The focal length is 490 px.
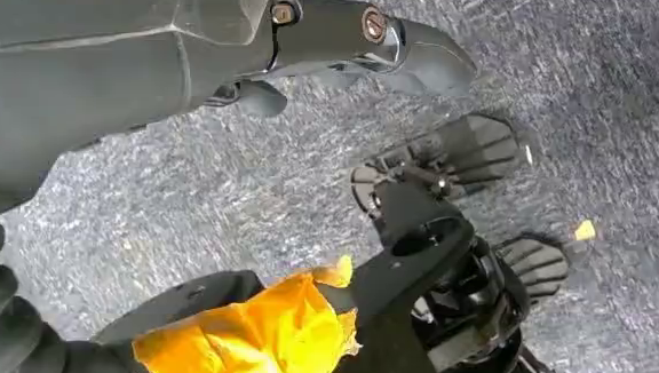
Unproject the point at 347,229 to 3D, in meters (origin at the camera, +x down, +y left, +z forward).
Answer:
(0.085, -0.035, 0.963)

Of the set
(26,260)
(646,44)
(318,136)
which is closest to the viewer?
(646,44)

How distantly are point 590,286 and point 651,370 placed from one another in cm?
18.8

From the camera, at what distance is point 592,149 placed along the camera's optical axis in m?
0.746

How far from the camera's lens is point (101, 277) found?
4.278 feet

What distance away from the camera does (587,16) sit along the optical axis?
2.298ft

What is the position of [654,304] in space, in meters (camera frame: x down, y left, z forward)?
(0.195, -0.538, 0.775)

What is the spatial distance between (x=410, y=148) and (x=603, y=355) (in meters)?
0.504

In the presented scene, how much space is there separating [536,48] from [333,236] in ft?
1.620

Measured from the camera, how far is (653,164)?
71.8 centimetres

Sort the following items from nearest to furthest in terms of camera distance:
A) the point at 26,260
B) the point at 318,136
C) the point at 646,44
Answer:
the point at 646,44, the point at 318,136, the point at 26,260

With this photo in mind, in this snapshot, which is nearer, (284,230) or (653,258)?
(653,258)

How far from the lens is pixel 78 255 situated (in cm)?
131.0

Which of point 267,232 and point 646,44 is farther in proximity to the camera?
point 267,232

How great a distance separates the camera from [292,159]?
964 millimetres

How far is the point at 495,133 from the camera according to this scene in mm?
788

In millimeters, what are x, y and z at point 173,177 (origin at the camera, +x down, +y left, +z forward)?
(-17, 341, 1099)

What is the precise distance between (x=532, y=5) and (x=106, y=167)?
3.133 ft

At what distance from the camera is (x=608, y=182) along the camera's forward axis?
750mm

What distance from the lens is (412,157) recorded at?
853mm

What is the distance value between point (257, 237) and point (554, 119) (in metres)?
0.622

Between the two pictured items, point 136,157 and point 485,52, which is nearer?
point 485,52

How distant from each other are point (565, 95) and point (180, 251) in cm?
87.3
